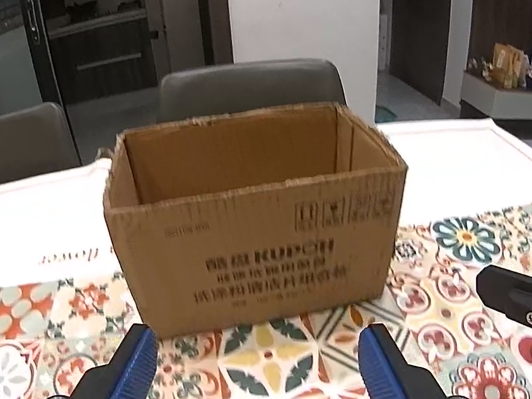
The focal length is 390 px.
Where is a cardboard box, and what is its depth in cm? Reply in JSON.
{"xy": [256, 216], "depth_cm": 27.6}
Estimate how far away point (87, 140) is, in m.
2.51
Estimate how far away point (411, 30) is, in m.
2.86
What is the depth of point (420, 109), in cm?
266.1
